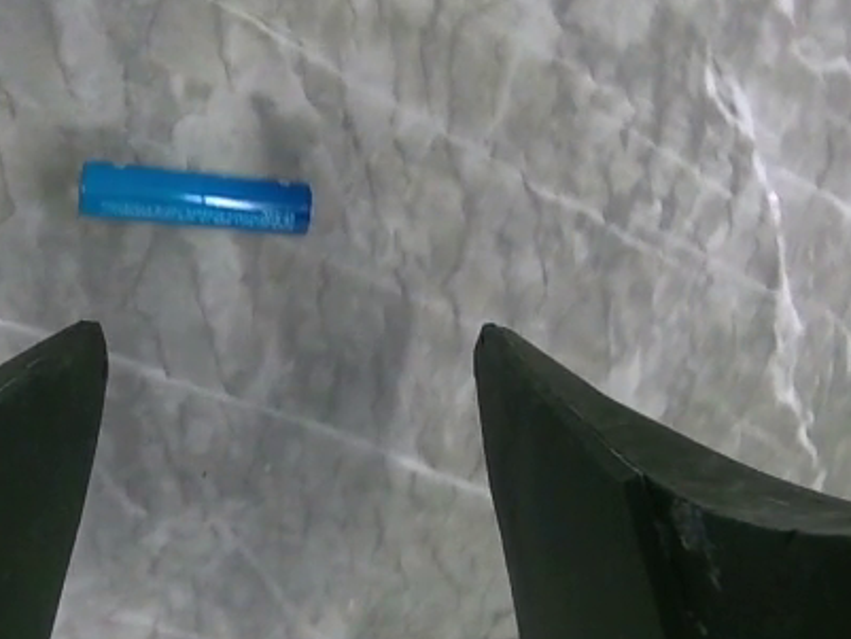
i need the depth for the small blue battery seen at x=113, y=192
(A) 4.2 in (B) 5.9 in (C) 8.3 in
B
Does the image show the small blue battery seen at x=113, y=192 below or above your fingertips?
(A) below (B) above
B
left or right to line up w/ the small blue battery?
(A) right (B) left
B
